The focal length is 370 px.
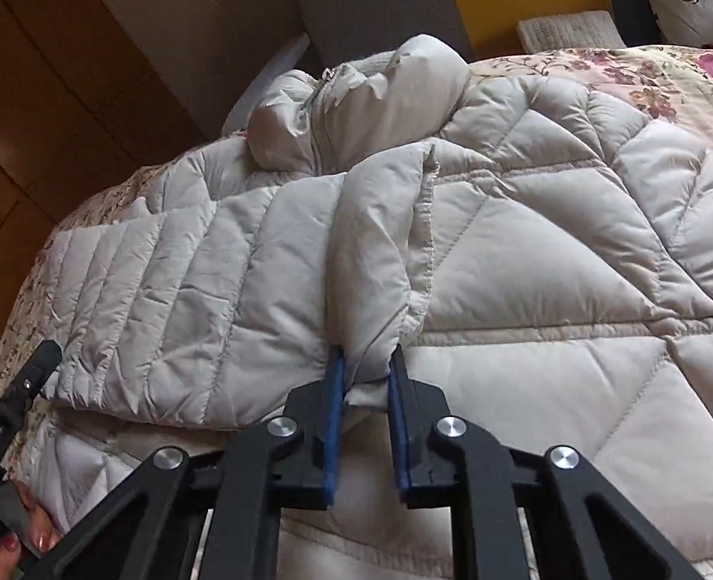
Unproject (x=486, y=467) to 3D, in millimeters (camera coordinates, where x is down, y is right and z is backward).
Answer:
(36, 26, -65)

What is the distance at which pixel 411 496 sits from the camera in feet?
0.222

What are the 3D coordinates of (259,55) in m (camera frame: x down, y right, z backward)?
(-0.846, -0.359, -1.117)

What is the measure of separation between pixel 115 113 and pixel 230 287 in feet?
4.728

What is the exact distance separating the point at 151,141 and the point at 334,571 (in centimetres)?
159.5

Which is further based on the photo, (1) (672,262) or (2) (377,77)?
(2) (377,77)

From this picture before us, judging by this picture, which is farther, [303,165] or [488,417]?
[303,165]

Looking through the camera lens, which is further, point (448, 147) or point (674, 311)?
point (448, 147)

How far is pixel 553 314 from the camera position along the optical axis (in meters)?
0.117

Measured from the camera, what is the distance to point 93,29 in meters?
0.894

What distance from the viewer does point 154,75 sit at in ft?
4.017

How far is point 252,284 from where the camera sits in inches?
5.92

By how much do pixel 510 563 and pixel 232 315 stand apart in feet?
0.436

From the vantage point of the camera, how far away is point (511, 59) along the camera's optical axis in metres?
0.254

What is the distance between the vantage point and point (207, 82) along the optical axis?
4.153 feet

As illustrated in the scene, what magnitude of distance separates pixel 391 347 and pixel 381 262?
0.092ft

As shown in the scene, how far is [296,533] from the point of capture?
0.112m

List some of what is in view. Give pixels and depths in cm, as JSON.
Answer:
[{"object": "sleeve", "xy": [361, 249], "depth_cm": 12.3}]
